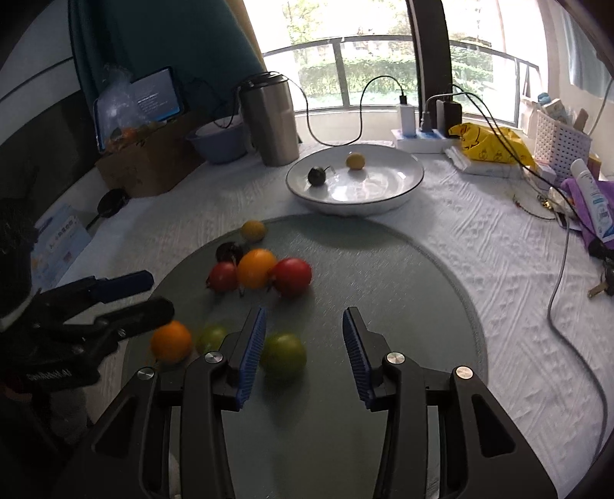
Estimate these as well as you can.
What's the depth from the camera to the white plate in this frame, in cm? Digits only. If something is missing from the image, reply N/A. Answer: 22.2
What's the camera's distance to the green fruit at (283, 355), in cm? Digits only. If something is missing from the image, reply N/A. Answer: 12.8
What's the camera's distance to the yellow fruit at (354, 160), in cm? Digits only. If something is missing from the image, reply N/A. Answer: 31.5
